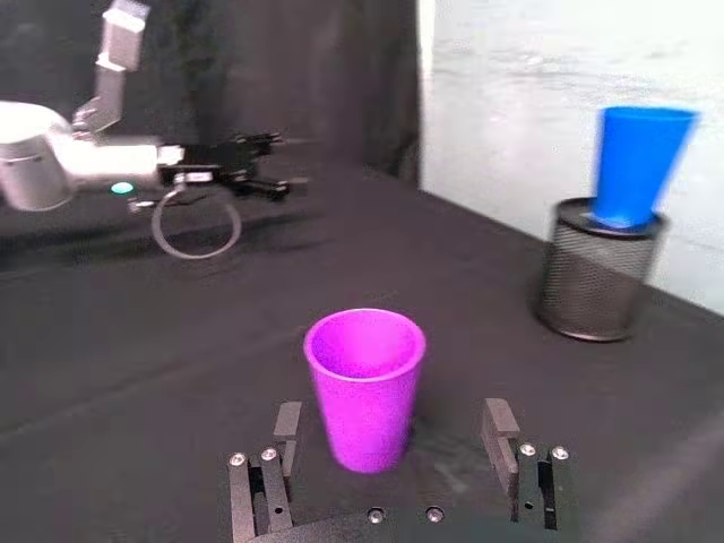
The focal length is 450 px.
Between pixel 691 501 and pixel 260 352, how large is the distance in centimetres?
29.8

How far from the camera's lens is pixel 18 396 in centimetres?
32.7

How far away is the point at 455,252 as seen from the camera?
0.52 meters

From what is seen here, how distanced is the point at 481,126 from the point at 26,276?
2.768 feet

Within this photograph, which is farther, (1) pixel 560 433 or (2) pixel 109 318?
(2) pixel 109 318

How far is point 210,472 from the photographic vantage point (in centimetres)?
26.7

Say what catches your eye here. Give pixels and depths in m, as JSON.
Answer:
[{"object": "purple cup", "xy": [364, 388], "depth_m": 0.212}]

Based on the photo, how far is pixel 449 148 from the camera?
3.482ft

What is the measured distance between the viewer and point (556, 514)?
4.65 inches

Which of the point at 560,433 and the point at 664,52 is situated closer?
the point at 560,433

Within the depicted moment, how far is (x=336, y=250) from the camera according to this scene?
1.756 feet

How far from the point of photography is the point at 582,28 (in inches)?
27.75

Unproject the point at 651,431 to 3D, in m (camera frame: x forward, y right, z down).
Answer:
(0.285, 0.187, 0.103)

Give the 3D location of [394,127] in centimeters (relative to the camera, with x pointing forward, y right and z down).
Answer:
(106.8, 7.9, -34.8)

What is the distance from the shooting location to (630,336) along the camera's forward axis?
0.37 metres

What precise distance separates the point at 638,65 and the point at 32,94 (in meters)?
0.94

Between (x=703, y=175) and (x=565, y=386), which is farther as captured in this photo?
(x=703, y=175)
